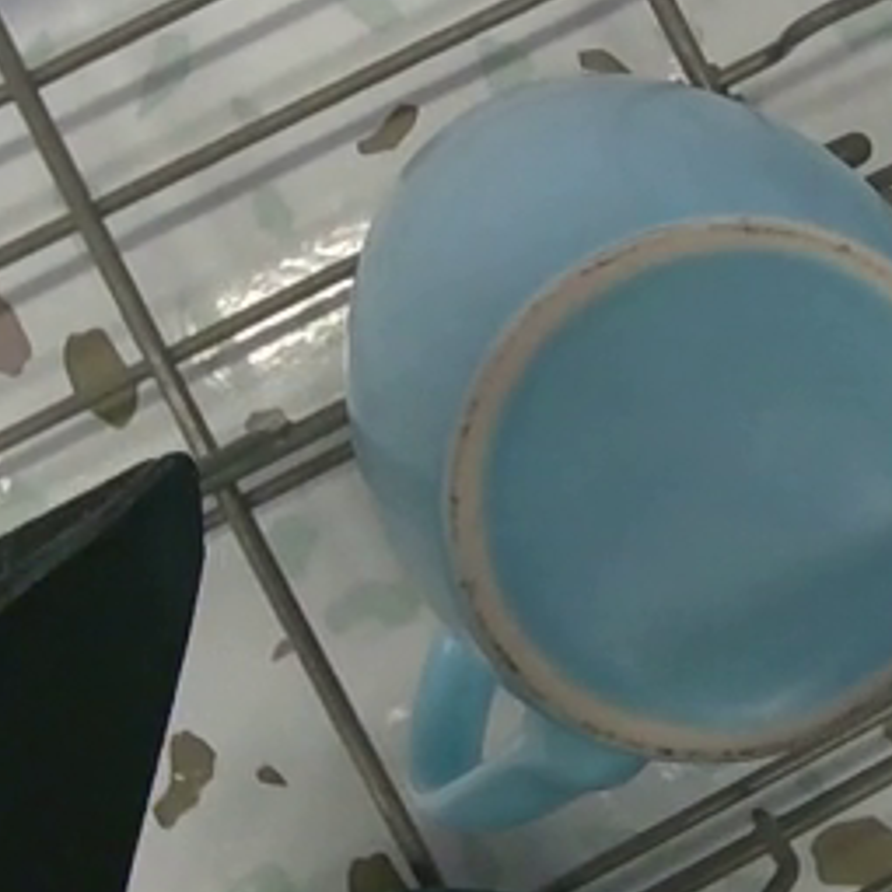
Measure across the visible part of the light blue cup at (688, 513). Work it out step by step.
True size: about 8.1 cm
Endpoints: (612, 79), (731, 757)
Apparent size = sqrt((731 - 612)^2 + (757 - 79)^2) = 688 px
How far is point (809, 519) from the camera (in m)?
0.137
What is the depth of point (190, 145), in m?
0.274
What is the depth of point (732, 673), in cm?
13.9
